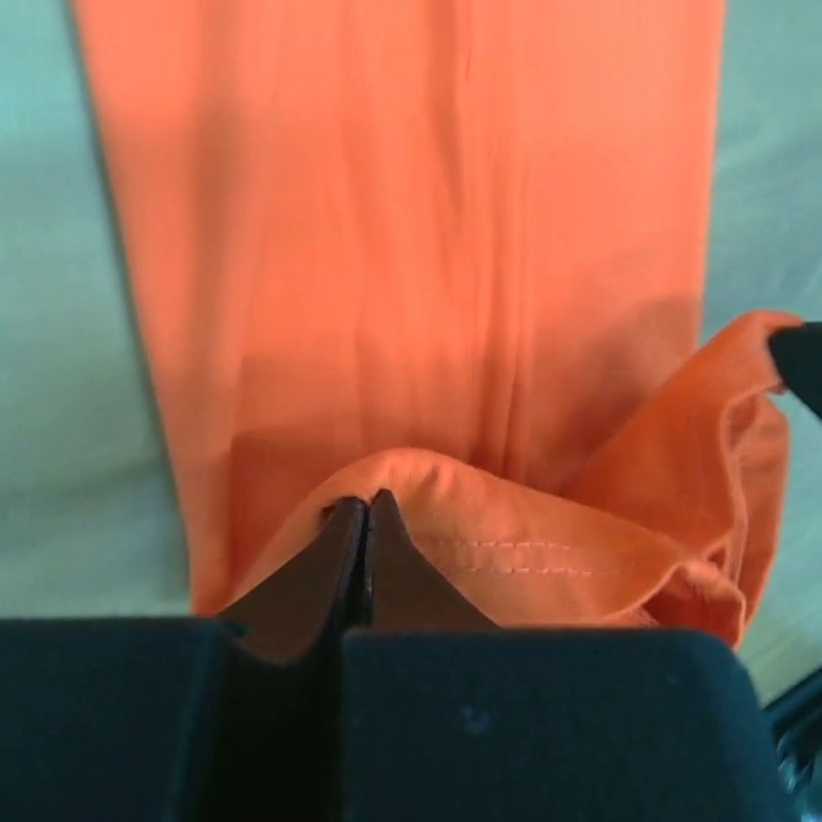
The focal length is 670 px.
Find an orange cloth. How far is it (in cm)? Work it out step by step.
Location: (413, 221)
Endpoints: (139, 321), (790, 321)
Size in the image = 790 - 139 = 651 px
Physical size: about 18.7 cm
Depth = focal length * physical size / size in the image = 670 * 18.7 / 651 = 19.2 cm
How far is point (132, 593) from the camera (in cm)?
18.4
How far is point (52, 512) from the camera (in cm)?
16.8
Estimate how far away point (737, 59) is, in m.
0.249
